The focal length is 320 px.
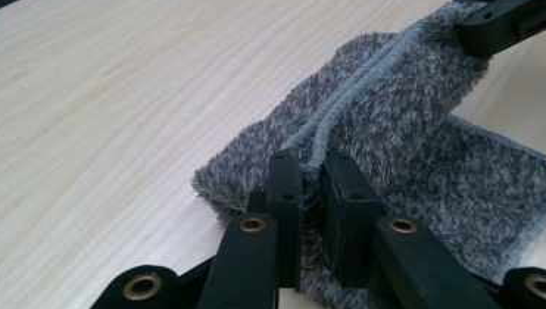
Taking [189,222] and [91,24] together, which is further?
[91,24]

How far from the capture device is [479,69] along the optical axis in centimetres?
14.2

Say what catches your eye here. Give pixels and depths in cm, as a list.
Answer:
- towel [403,109]: 10.9 cm

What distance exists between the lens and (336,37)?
262mm

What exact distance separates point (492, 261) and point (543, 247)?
0.034 meters

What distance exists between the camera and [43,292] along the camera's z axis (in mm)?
163

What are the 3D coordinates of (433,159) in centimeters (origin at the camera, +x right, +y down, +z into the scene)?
(9.4, 0.3, 18.5)

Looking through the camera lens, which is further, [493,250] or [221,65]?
[221,65]

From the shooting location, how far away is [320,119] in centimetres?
10.5

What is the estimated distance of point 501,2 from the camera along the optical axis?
12.8 cm

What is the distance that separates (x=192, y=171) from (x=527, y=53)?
0.260 meters

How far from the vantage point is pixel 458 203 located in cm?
17.0

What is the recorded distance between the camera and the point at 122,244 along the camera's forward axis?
6.87 inches

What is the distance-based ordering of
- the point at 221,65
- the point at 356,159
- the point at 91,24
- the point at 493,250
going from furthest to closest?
the point at 91,24 > the point at 221,65 > the point at 493,250 > the point at 356,159

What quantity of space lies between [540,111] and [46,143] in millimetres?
331

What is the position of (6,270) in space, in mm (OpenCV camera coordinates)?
(-141, 61, 171)

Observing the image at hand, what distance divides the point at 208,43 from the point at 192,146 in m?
0.105

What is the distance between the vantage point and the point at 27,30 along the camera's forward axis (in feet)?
0.975
